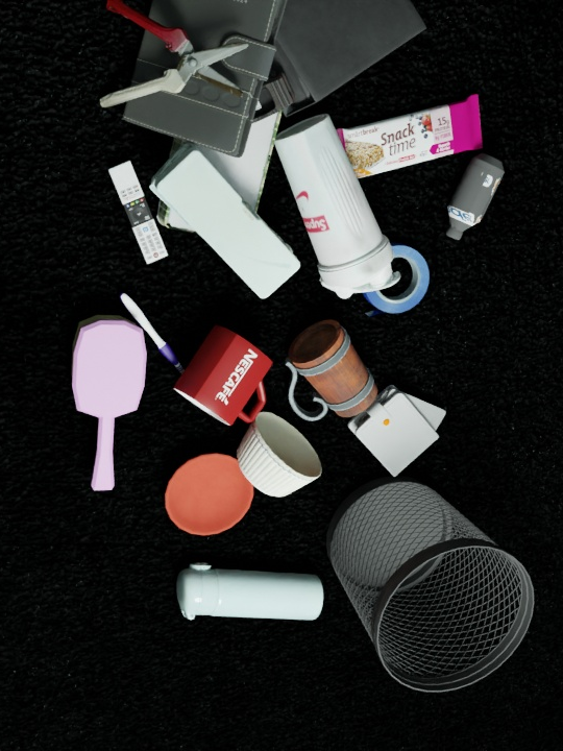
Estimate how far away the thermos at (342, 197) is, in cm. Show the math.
Edges: (306, 119), (365, 292)
Physical size parallel to the image plane ~ 22.4 cm
Size in pixels = sqrt((365 - 306)**2 + (292 - 119)**2) = 183 px
Focal length ~ 960 px
Depth = focal length * physical size / size in pixels = 960 * 22.4 / 183 = 117.5 cm
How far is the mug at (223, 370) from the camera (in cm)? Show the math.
Edges: (192, 357), (264, 405)
Physical size parallel to the image plane ~ 11.0 cm
Size in pixels = sqrt((264 - 192)**2 + (405 - 357)**2) = 87 px
Depth = focal length * physical size / size in pixels = 960 * 11.0 / 87 = 121.4 cm
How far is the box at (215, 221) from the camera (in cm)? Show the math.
Edges: (166, 162), (286, 281)
Physical size parallel to the image plane ~ 19.7 cm
Size in pixels = sqrt((286 - 166)**2 + (281 - 162)**2) = 169 px
Depth = focal length * physical size / size in pixels = 960 * 19.7 / 169 = 111.9 cm
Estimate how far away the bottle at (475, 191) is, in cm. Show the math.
Edges: (492, 156), (451, 238)
Physical size parallel to the image plane ~ 11.9 cm
Size in pixels = sqrt((492 - 451)**2 + (238 - 156)**2) = 92 px
Depth = focal length * physical size / size in pixels = 960 * 11.9 / 92 = 124.2 cm
